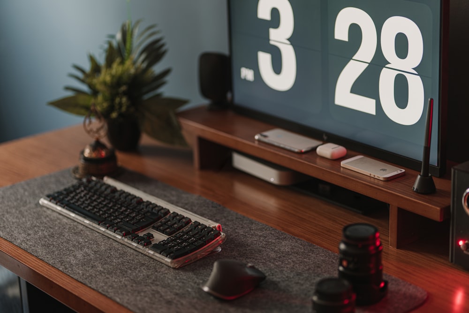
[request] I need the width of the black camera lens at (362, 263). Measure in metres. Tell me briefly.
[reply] Just about 0.07 m.
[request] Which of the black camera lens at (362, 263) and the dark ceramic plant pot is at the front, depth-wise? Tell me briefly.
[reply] That's the black camera lens.
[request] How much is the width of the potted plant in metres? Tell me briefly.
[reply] Probably around 0.27 m.
